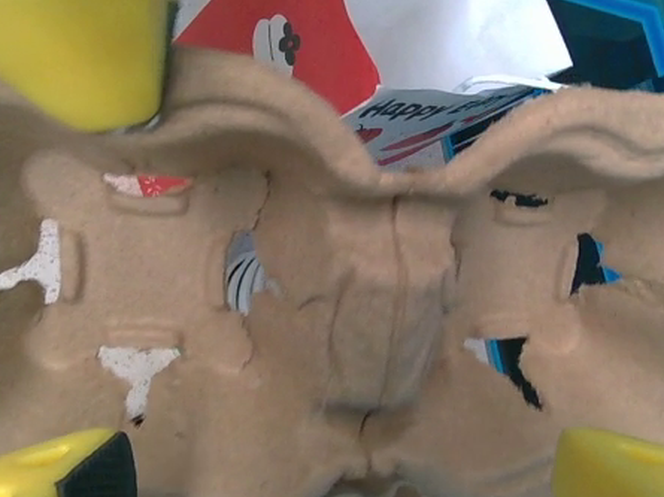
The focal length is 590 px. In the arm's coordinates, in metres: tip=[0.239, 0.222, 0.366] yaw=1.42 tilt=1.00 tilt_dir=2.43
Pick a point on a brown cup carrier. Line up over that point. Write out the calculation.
Brown cup carrier: pixel (340, 400)
Going straight down, the gripper lands at: (187, 452)
Error right in the image ≈ 0.022 m
Error up in the image ≈ 0.011 m
Image right, in the arm's axes = (cos(yaw), sin(yaw)) = (cos(1.42), sin(1.42)) = (0.150, 0.989)
Image up, in the arm's axes = (-sin(yaw), cos(yaw)) = (-0.989, 0.150)
Move = error right · image right + error up · image up = 0.022 · (0.150, 0.989) + 0.011 · (-0.989, 0.150) = (-0.008, 0.023) m
New position = tip + move = (0.239, 0.222) + (-0.008, 0.023) = (0.231, 0.245) m
Length of the move = √((-0.008)² + 0.023²) = 0.024 m
Already lined up (within 0.02 m)? 0.024 ≥ 0.02, so no
